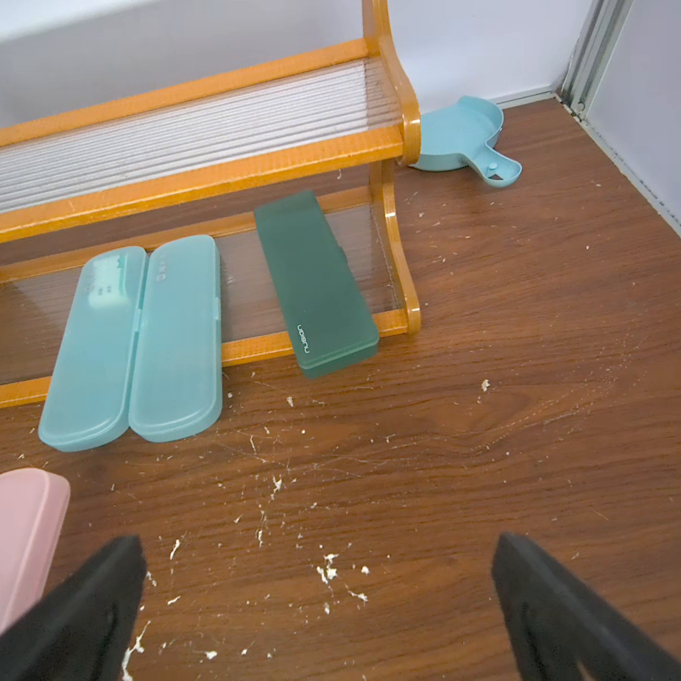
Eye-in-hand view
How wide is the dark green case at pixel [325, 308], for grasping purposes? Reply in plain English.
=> The span of the dark green case at pixel [325, 308] from edge to edge is 7.1 centimeters.
